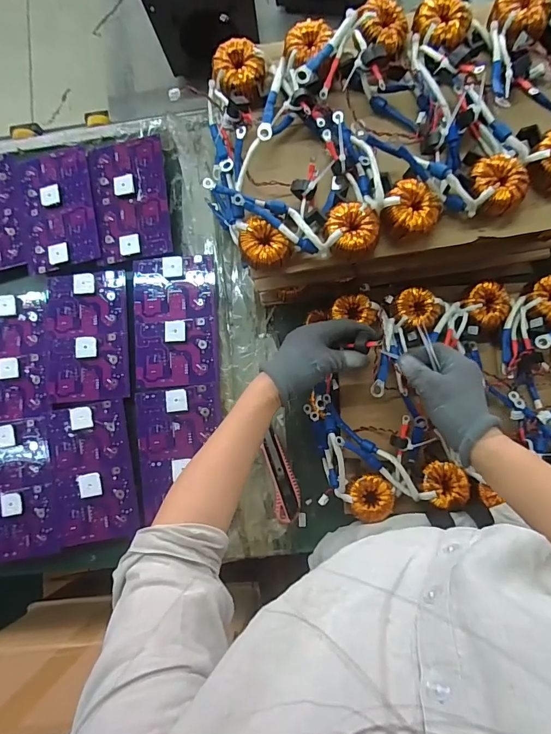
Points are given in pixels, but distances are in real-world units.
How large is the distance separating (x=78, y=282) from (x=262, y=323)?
0.29m

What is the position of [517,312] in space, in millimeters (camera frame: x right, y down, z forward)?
(309, -69, 507)

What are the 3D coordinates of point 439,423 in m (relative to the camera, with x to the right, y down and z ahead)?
(0.166, 0.057, 0.401)

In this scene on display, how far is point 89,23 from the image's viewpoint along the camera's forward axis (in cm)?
75.9

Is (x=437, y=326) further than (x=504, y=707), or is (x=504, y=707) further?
(x=437, y=326)

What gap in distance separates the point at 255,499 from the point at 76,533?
26.2cm

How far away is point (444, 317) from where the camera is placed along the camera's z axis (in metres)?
0.51

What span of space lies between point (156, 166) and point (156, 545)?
555mm

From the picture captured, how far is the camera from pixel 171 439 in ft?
1.91

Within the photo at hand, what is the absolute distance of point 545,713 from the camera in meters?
0.18

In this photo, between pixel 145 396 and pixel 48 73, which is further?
pixel 48 73

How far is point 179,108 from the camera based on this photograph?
2.210 feet

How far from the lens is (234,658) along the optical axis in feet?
0.83

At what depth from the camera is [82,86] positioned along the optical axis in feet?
2.52

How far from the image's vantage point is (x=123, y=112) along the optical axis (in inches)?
26.56

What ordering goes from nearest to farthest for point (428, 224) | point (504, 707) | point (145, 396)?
point (504, 707)
point (428, 224)
point (145, 396)

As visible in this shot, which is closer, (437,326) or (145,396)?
(437,326)

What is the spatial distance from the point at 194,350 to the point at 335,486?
280mm

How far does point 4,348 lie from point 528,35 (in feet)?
2.64

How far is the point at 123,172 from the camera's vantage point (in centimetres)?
62.8

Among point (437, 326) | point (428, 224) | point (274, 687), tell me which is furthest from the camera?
point (437, 326)

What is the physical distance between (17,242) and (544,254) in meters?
0.79

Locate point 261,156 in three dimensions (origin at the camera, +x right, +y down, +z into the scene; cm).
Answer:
(-1.8, -26.3, 49.5)
